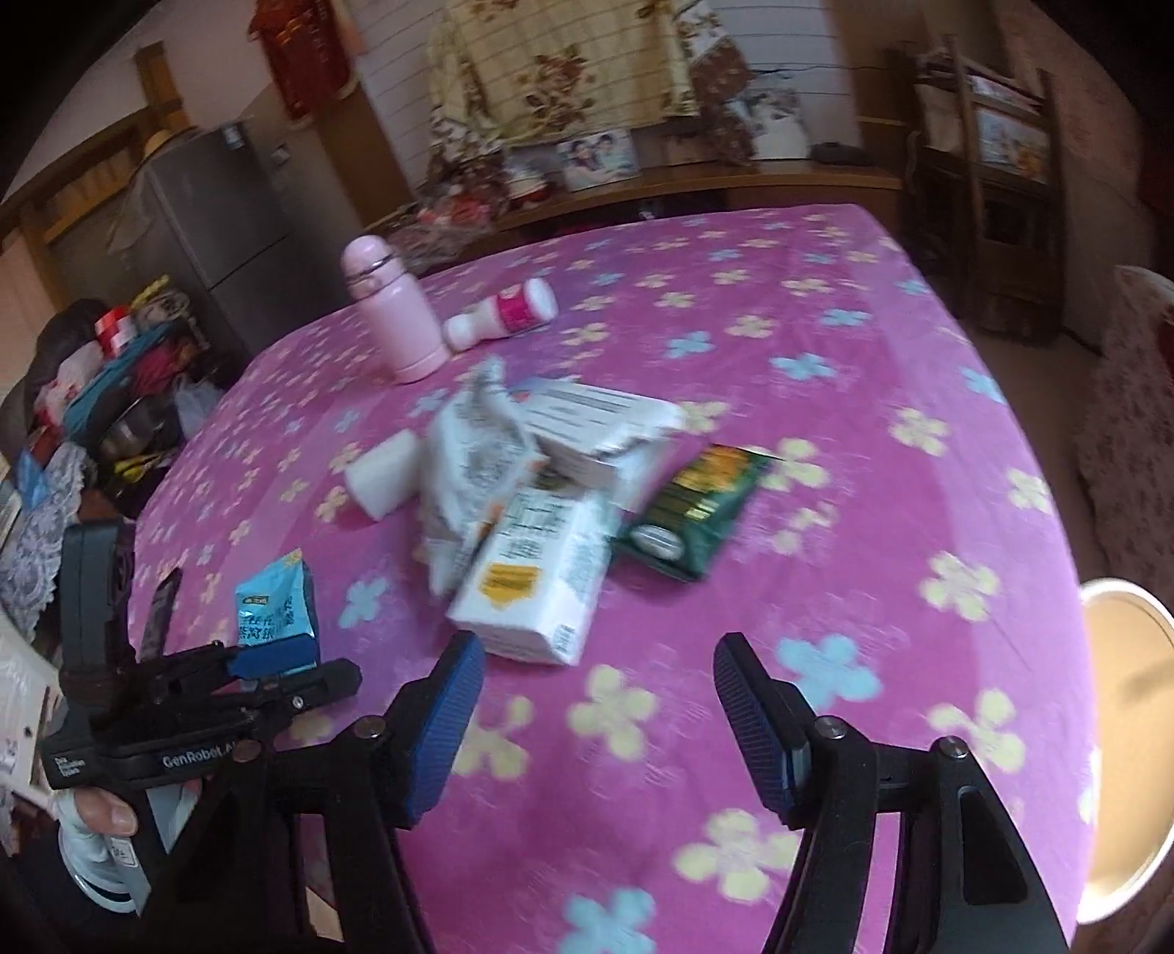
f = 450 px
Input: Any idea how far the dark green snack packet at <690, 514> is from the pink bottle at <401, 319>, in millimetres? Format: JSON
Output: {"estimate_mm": 356}
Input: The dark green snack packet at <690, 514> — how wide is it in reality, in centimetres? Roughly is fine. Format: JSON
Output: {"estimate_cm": 4}
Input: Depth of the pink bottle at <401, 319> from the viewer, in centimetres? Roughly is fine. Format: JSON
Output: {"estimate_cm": 39}
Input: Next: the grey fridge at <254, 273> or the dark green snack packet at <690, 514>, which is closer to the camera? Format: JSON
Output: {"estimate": "dark green snack packet"}
